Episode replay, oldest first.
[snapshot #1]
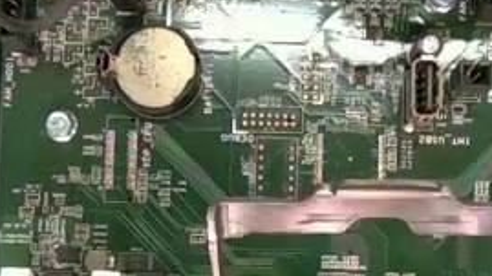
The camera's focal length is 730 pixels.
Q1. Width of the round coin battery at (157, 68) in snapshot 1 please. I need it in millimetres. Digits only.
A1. 21

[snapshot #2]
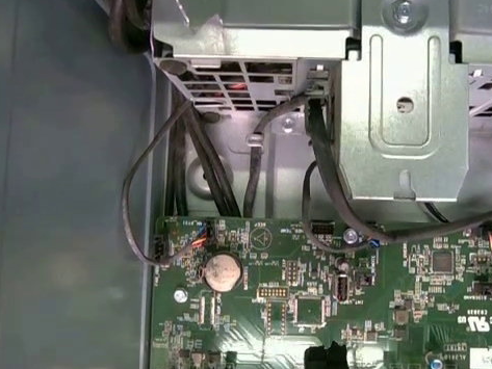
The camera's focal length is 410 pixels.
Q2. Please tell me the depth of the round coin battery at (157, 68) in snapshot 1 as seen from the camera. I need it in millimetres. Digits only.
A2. 175

